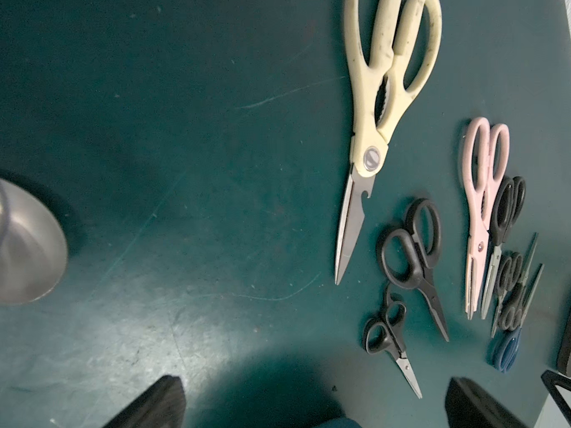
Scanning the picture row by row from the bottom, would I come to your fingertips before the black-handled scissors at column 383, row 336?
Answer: Yes
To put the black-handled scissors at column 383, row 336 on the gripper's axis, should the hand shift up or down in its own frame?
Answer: Down
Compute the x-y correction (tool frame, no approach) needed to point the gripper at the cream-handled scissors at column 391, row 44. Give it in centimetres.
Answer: Right 4.7 centimetres, then up 11.0 centimetres
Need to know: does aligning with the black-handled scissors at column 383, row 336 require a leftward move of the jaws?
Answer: No
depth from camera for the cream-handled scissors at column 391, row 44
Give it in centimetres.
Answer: Approx. 17.5 centimetres
